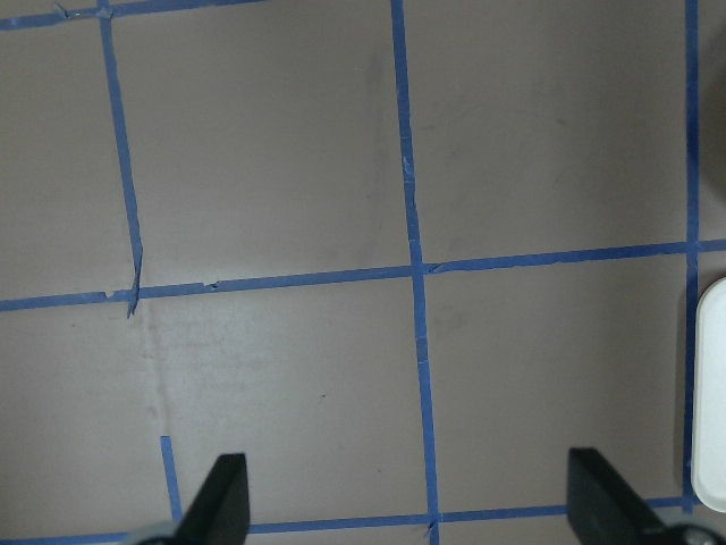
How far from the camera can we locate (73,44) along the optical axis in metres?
0.440

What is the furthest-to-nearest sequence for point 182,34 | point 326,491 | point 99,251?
point 326,491
point 99,251
point 182,34

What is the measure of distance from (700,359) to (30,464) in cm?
63.4

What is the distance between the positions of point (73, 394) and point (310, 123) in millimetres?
335

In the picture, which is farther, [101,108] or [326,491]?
[326,491]

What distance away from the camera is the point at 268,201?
45.7 centimetres

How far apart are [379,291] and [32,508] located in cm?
40.4

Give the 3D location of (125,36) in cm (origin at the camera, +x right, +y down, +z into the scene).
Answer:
(-20.5, -19.5, 43.8)

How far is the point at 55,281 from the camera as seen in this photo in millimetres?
473

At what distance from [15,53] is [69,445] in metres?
0.356

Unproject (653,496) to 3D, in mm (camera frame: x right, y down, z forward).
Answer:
(268, 215, 491)

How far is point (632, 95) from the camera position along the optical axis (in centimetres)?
43.5

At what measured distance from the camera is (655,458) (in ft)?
1.593

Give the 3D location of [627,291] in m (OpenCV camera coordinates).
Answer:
(0.227, 0.020, 0.461)

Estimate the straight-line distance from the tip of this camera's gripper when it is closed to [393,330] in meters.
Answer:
0.313

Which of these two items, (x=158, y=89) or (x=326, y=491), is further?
(x=326, y=491)

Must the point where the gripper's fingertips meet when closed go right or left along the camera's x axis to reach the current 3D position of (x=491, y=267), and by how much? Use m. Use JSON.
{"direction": "right", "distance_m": 0.096}

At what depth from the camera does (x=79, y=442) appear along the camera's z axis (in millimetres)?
497

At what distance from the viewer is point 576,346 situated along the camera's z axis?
0.471 m

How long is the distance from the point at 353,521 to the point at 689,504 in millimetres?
319

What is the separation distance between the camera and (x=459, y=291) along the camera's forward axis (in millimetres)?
465

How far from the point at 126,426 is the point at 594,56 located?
0.530m

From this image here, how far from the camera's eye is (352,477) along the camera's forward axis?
496mm

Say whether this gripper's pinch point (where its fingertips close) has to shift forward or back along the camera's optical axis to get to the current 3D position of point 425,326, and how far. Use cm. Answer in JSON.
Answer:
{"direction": "forward", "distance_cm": 31.2}

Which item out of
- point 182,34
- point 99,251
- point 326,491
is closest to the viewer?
point 182,34

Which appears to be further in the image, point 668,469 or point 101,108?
point 668,469

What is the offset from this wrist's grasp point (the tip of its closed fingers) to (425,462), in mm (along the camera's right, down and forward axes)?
(42, 122, 332)
